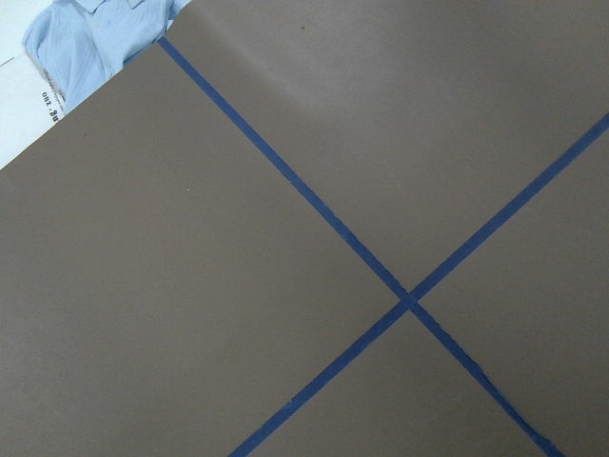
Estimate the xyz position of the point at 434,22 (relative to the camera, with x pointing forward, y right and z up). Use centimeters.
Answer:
(39.3, 11.5, 18.5)

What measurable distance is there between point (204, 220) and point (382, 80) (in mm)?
201

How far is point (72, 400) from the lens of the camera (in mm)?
392

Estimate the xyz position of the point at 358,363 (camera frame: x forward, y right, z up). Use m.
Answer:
(0.352, 0.042, -0.105)

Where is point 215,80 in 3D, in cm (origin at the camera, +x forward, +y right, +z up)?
(42.0, -8.5, 14.3)

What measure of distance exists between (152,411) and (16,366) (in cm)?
14.4

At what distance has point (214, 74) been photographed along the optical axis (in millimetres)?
421

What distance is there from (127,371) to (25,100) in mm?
318

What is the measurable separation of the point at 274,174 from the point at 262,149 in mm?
27

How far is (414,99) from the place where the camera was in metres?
0.383

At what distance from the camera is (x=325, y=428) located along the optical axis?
0.348m

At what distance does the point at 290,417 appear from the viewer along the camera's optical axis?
1.164ft

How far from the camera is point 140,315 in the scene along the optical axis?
39.4 centimetres

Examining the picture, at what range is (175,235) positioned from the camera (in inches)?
15.79

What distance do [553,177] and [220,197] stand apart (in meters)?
0.279

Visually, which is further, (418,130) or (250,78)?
(250,78)

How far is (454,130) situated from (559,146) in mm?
83

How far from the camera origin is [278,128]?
401mm

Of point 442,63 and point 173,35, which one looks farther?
point 173,35

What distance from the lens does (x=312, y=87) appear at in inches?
15.81
